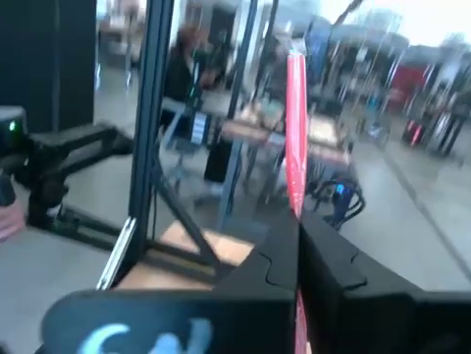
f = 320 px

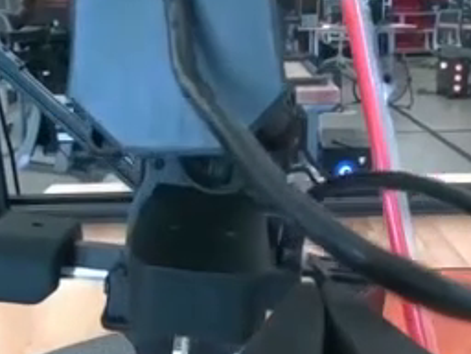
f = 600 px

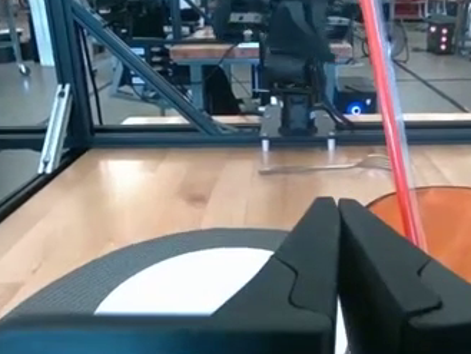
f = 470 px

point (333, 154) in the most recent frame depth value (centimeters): 63.5
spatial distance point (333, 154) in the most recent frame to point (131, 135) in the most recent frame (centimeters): 29.8
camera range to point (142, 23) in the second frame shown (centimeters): 19.7
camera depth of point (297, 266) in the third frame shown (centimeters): 7.2
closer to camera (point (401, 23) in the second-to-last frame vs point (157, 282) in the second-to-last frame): point (157, 282) in the second-to-last frame
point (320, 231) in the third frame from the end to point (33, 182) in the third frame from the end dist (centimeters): 84.2
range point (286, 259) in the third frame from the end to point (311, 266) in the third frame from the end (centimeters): 1.3
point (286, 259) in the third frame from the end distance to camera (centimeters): 7.0
